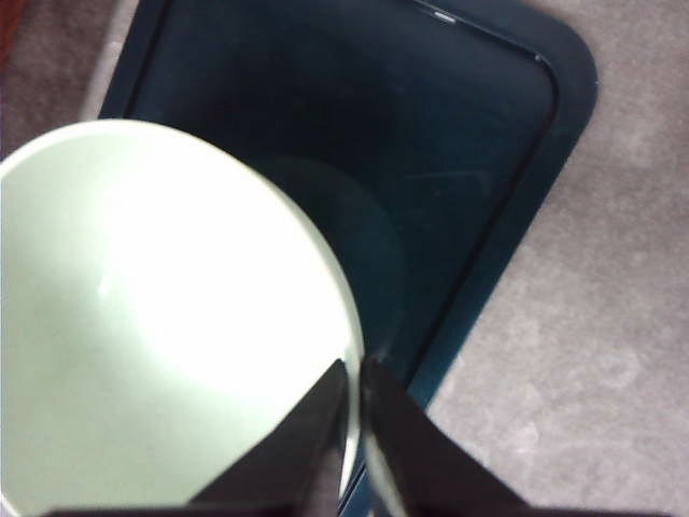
Input: Between the spot at (204, 256) and the spot at (602, 240), how far is it?
Options: 4.8 cm | 8.0 cm | 13.4 cm
Output: 13.4 cm
Input: Which one is less deep in the scene, the spot at (264, 461) or the spot at (322, 285)?
Options: the spot at (264, 461) | the spot at (322, 285)
Output: the spot at (264, 461)
Input: closer to camera: the spot at (75, 84) or the spot at (204, 256)?
Options: the spot at (204, 256) | the spot at (75, 84)
Output: the spot at (204, 256)
Input: How much distance separates the camera from the spot at (236, 25)?
Options: 11.9 cm | 17.5 cm | 25.8 cm | 8.1 cm
Output: 17.5 cm
Input: distance camera the spot at (392, 304)
Options: 9.4 cm | 17.8 cm | 5.0 cm
Output: 17.8 cm
Input: Not the pixel distance, the real one: how far is the spot at (322, 285) from the spot at (236, 25)?
Options: 20.7 cm | 11.6 cm | 3.7 cm | 6.5 cm
Output: 11.6 cm
Input: Depth to the spot at (602, 240), please.
Options: 8.2 cm | 16.6 cm | 33.6 cm
Output: 16.6 cm
Input: Next, the distance between the spot at (264, 461) and the spot at (75, 84).
Options: 18.0 cm | 31.4 cm | 54.9 cm
Output: 18.0 cm
